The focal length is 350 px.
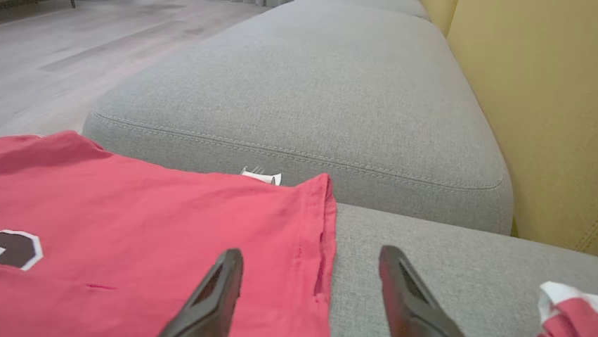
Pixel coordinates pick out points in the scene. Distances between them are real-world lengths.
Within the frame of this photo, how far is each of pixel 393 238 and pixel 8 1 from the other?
329.1 centimetres

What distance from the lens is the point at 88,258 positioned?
0.568ft

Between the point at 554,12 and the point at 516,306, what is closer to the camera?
the point at 516,306

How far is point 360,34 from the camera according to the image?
78.5 centimetres

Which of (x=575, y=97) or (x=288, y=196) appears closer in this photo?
(x=288, y=196)

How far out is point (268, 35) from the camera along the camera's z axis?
69.4 centimetres

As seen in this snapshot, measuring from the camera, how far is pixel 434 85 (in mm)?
572

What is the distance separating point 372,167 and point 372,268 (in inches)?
7.95

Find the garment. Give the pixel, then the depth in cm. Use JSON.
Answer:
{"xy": [67, 301], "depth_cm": 14.0}

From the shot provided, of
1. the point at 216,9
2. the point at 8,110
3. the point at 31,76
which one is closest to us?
the point at 8,110

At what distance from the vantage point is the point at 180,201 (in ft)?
0.768

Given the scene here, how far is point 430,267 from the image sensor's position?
0.653ft

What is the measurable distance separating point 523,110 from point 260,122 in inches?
15.24

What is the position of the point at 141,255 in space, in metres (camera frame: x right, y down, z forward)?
(-0.083, 0.046, 0.179)

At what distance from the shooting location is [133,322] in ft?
0.446

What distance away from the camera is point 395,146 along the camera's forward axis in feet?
1.295

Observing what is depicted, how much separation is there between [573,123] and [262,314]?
42.4cm

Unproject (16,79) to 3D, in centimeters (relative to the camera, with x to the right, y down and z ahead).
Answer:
(-108.0, -33.7, 139.2)
